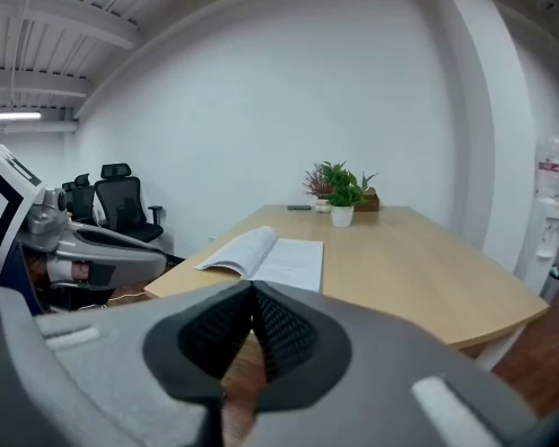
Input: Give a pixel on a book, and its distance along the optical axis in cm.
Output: <269, 254>, 53 cm
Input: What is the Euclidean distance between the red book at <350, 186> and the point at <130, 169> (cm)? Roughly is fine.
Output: I can't find the red book in this picture.
